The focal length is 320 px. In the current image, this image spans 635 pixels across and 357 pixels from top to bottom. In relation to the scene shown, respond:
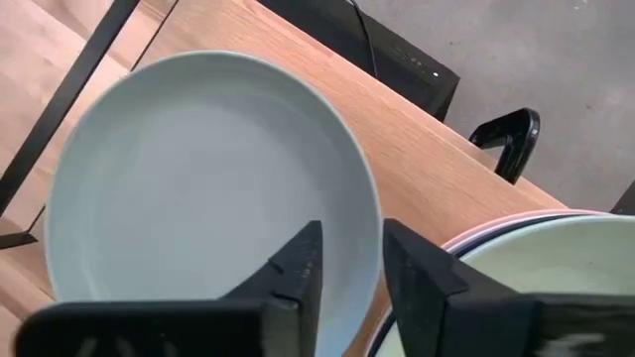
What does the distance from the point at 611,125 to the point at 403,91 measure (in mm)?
900

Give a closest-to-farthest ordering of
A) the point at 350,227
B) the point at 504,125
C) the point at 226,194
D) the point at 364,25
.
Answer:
the point at 350,227 → the point at 226,194 → the point at 504,125 → the point at 364,25

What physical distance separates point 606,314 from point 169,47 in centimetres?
22.5

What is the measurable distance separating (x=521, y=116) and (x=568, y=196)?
1.045 metres

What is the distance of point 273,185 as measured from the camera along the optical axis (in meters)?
0.182

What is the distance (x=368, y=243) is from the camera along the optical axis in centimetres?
15.8

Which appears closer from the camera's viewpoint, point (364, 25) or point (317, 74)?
point (317, 74)

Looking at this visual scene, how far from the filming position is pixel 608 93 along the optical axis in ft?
3.537

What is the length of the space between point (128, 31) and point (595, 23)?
4.583 feet

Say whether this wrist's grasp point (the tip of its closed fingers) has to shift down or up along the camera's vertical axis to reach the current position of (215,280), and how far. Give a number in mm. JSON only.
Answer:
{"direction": "down", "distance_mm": 40}

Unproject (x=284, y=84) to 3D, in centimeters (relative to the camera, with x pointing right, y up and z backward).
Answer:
(-2.0, 4.9, -16.7)

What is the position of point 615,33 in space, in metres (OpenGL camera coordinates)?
(0.981, 0.493, -1.074)

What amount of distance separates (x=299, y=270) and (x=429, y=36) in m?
1.253

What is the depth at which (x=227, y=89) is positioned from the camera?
6.96 inches

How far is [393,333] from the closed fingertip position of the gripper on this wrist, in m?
0.063

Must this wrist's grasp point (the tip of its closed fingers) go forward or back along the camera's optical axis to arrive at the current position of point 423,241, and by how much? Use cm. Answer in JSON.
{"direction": "back", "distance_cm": 2.2}

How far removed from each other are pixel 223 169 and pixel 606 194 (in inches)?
53.61

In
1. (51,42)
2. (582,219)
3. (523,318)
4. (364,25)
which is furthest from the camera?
(364,25)

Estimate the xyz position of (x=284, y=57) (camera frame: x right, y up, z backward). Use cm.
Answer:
(-2.3, 7.2, -18.9)

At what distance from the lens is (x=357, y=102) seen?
0.610 feet

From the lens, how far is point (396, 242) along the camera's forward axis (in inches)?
3.46

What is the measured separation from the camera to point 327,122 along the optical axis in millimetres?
165

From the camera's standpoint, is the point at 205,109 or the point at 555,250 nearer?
the point at 555,250

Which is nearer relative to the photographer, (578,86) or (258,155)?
(258,155)

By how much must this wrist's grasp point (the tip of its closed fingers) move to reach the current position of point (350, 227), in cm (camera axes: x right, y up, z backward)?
(0.4, -0.6, -5.7)

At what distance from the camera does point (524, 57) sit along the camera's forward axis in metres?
1.105

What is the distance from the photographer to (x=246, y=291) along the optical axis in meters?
0.061
